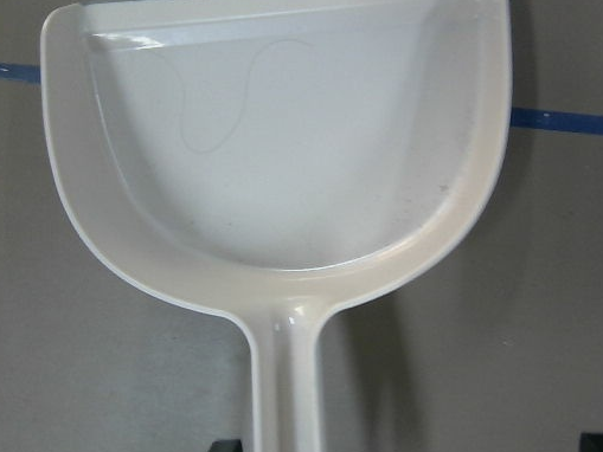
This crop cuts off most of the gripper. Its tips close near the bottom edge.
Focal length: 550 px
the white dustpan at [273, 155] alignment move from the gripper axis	left 6.0 cm and up 9.3 cm
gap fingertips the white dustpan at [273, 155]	17.4 cm
